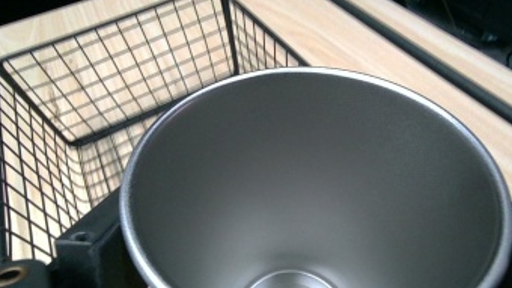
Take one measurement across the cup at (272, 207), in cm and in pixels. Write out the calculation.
Actual span ≈ 7.3 cm
Opposite edges: (119, 207), (511, 207)
Span in the image = 511 - 119 = 392 px
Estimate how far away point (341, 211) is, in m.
0.11
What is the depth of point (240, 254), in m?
0.11
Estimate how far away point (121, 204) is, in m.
0.06
